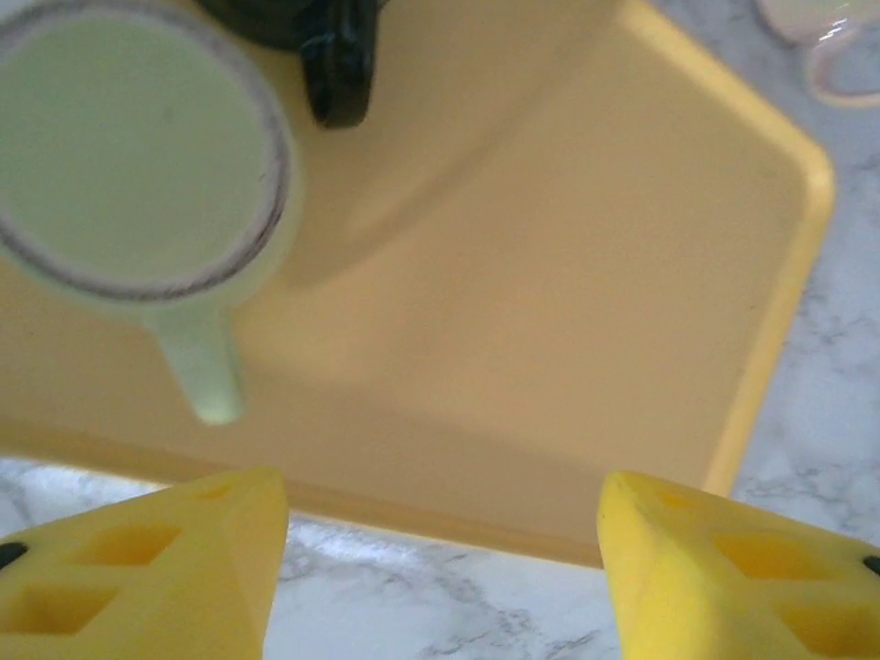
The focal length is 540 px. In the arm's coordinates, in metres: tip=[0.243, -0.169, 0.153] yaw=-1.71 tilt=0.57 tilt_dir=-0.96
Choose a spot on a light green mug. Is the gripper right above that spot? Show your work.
Light green mug: pixel (131, 151)
Spot straight below the gripper: (301, 355)
Offset right in the image ~ -0.049 m
Offset up in the image ~ 0.061 m
Image right, in the arm's axes = (cos(yaw), sin(yaw)) = (cos(-1.71), sin(-1.71)) = (-0.139, -0.990)
Image up, in the arm's axes = (-sin(yaw), cos(yaw)) = (0.990, -0.139)
Move = offset right * image right + offset up * image up = -0.049 * (-0.139, -0.990) + 0.061 * (0.990, -0.139) = (0.067, 0.040) m
Goal = tip + move = (0.243, -0.169) + (0.067, 0.040) = (0.310, -0.129) m
Distance to move = sqrt(0.067**2 + 0.040**2) = 0.078 m
Lined up (within 0.02 m)? 0.078 >= 0.02, so no
